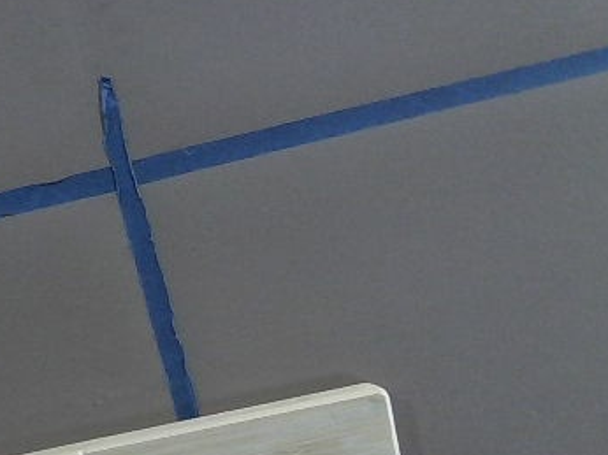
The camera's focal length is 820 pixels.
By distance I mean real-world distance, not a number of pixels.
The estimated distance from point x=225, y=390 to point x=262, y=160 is 9.2 centimetres.
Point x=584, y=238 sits 36.0 centimetres from the camera.
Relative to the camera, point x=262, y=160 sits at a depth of 32.7 centimetres.
